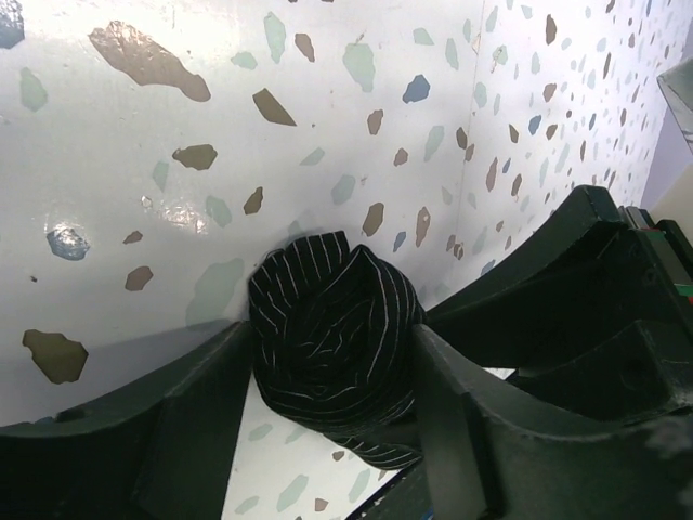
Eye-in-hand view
1. Which is the more faraway one, the underwear at (337, 330) or the spot at (42, 169)?
underwear at (337, 330)
2. In this picture, how far from the camera is the spot at (596, 215) in cm? Just the number.
13.9
3. For my depth test, please say which of the spot at (601, 203) and the spot at (389, 148) is the farther object.
spot at (389, 148)
4. Taking depth into account, what's the distance between the spot at (42, 169) and the underwear at (337, 330) in cm? Just the number.
9.5
5. Find the depth of the spot at (530, 35). [cm] Just the number.
24.6
6. Could you estimate how far the spot at (225, 238) is from the camera in cm? Just the number.
13.9
7. Camera-to-spot at (239, 294) range in cm? Just the number.
14.9
